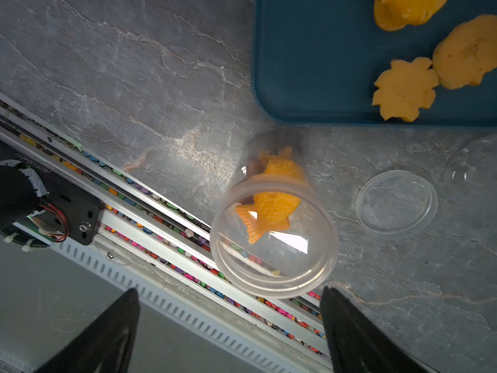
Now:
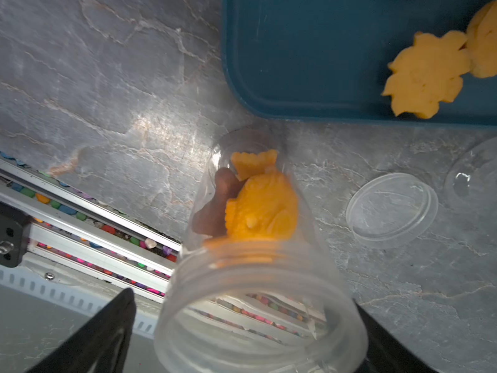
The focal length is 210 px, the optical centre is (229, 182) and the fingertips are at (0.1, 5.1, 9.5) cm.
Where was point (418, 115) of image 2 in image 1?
[404, 119]
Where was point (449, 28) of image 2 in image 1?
[417, 56]
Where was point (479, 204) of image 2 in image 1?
[482, 201]
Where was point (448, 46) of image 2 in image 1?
[418, 68]
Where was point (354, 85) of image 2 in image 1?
[351, 99]
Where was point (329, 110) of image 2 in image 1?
[332, 118]
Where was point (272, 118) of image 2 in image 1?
[287, 124]
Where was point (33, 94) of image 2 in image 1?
[123, 112]
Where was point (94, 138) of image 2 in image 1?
[158, 142]
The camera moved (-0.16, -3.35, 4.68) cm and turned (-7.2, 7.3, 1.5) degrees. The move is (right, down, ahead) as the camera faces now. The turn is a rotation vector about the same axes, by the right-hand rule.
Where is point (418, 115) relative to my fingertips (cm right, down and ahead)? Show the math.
In image 1: (404, 119)
Lens distortion: small
Corrected for the turn = (404, 119) rotated by (7.2, -7.3, -1.5) degrees = (367, 92)
Disparity in x = 367 - 418 = -51 px
Pixels from centre = 367 - 229 = 138 px
Depth = (focal length · move right - pixels from centre · move ahead) / disparity = (210 · (-0.16) - 138 · 4.68) / (-51) = (-33.6 - 645.84) / (-51) = -679.44 / (-51) = 13.3 cm
Right of the camera ≈ 11.9 cm
Down from the camera ≈ -3.9 cm
From the fingertips = (right, down, depth) - fingertips = (11.9, -3.9, 13.3) - (0.1, 5.1, 9.5) = (11.8, -9.0, 3.8) cm
If I closed now, would that point be between the fingertips? no
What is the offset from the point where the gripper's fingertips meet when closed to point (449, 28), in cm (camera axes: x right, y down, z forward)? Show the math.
In image 1: (417, 56)
Lens distortion: small
Corrected for the turn = (417, 56) rotated by (7.2, -7.3, -1.5) degrees = (383, 28)
Disparity in x = 383 - 449 = -66 px
Pixels from centre = 383 - 229 = 154 px
Depth = (focal length · move right - pixels from centre · move ahead) / disparity = (210 · (-0.16) - 154 · 4.68) / (-66) = (-33.6 - 720.72) / (-66) = -754.32 / (-66) = 11.4 cm
Right of the camera ≈ 12.0 cm
Down from the camera ≈ -7.8 cm
From the fingertips = (right, down, depth) - fingertips = (12.0, -7.8, 11.4) - (0.1, 5.1, 9.5) = (11.9, -12.9, 1.9) cm
If I closed now, would that point be between the fingertips? no
